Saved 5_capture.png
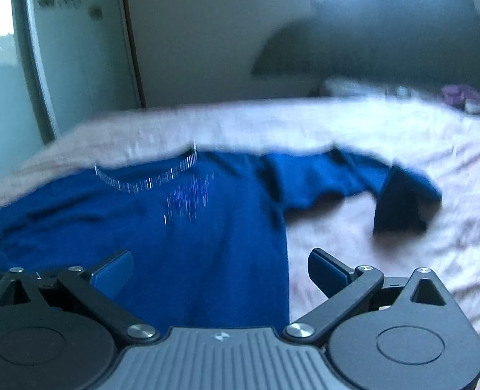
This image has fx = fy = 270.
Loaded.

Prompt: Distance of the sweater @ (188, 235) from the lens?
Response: 10.4 inches

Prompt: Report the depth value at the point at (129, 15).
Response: 51.6 inches

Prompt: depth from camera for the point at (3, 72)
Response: 24.5 inches

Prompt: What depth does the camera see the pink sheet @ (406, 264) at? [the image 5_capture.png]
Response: 8.4 inches

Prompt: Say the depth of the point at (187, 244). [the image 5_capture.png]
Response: 10.0 inches

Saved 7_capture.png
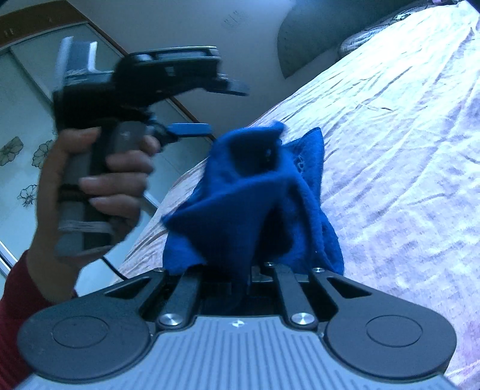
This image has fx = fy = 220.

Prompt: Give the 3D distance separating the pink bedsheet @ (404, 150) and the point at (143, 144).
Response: 8.6 inches

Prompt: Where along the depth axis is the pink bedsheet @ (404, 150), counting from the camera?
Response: 5.4 inches

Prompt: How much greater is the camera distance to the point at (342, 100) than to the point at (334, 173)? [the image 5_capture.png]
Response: 14.7 inches

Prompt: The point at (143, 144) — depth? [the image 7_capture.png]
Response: 7.2 inches

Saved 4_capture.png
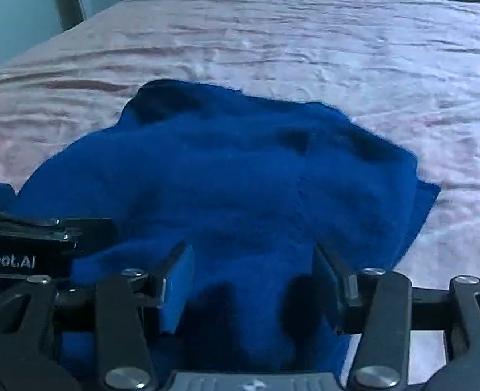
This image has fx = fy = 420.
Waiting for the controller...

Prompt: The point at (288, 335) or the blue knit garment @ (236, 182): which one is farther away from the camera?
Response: the blue knit garment @ (236, 182)

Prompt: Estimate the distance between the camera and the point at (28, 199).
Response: 8.5 inches

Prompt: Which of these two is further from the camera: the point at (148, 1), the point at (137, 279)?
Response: the point at (148, 1)

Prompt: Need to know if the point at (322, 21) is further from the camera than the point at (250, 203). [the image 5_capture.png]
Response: yes

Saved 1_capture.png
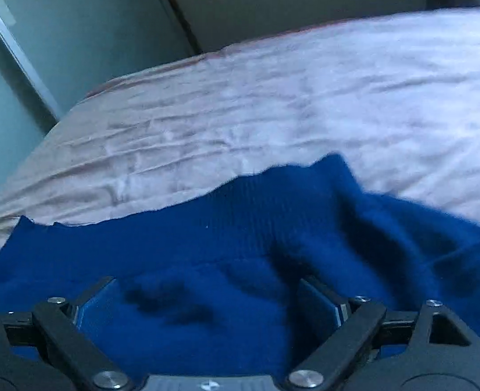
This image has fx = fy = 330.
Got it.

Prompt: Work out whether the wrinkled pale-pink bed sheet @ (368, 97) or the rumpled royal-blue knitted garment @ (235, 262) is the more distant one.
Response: the wrinkled pale-pink bed sheet

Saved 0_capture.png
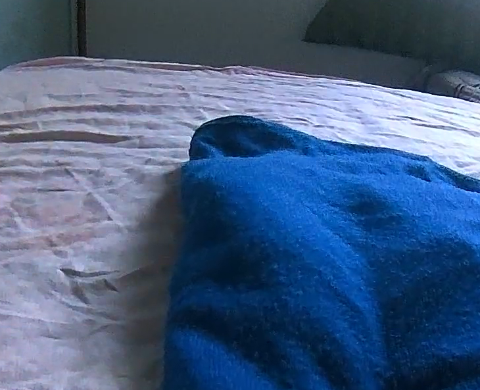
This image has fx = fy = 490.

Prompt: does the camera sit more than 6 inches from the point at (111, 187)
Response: yes

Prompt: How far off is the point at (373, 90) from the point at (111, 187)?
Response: 19.5 inches

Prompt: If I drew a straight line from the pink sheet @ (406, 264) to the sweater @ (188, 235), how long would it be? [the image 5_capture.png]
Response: 8.4 inches

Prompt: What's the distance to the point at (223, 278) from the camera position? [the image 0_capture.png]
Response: 6.9 inches

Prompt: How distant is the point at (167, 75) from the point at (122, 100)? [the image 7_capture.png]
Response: 1.6 inches

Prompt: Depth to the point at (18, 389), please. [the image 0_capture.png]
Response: 6.0 inches

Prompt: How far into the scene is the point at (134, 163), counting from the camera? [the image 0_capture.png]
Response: 14.0 inches

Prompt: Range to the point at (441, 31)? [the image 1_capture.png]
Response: 12.9 inches

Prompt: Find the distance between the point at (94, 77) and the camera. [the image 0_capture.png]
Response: 26.0 inches

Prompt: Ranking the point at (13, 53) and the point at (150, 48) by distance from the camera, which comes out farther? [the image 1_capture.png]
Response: the point at (150, 48)

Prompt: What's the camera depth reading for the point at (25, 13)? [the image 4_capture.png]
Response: 34.0 inches

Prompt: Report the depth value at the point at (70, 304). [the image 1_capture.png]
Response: 3.7 inches

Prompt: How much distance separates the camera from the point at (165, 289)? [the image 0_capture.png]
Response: 8.5 inches

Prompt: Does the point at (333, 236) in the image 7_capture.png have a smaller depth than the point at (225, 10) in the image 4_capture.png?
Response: yes

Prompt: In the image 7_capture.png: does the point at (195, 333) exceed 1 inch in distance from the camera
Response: yes

